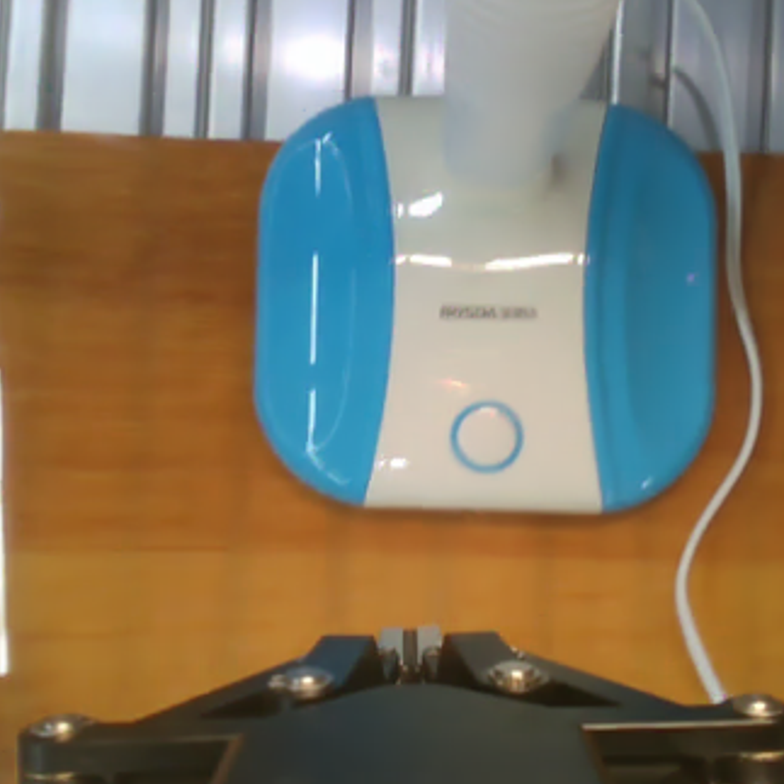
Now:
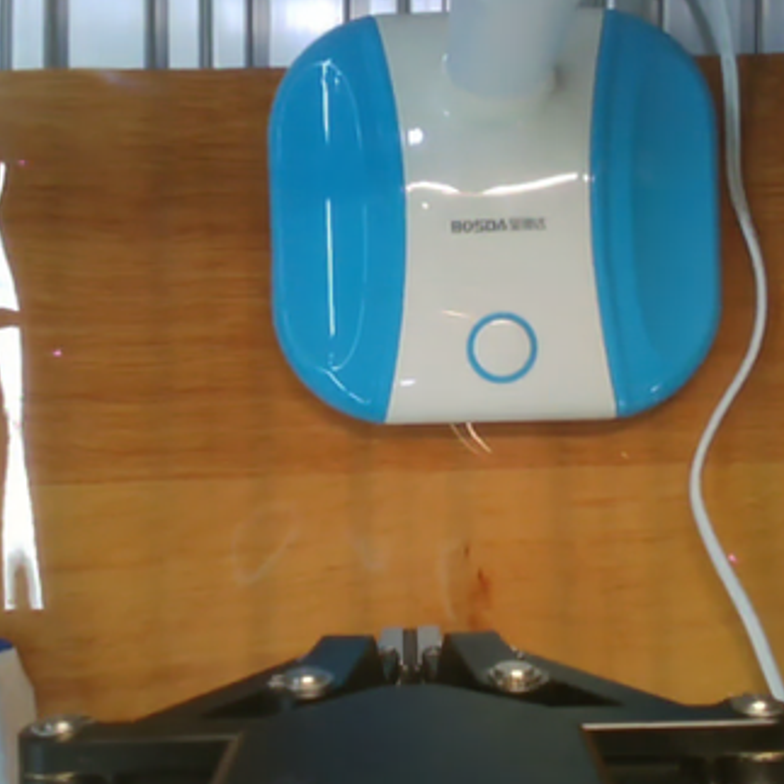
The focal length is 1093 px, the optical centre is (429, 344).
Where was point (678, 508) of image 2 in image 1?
[663, 607]
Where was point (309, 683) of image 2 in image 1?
on the gripper
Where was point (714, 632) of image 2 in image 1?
hidden
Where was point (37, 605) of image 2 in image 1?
[1, 670]
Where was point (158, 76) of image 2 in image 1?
[152, 143]
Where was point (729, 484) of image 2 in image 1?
[716, 585]
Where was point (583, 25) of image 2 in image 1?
[585, 117]
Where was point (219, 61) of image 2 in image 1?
[214, 131]
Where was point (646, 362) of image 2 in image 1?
[635, 458]
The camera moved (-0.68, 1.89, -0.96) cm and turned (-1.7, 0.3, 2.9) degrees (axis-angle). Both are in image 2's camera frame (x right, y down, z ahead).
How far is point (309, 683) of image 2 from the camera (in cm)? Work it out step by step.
Match in image 1: it moves with the camera, so can't triangulate
Depth: about 13.3 cm
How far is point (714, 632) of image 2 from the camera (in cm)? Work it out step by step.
Match in image 1: hidden, so can't triangulate
Depth: about 41.8 cm
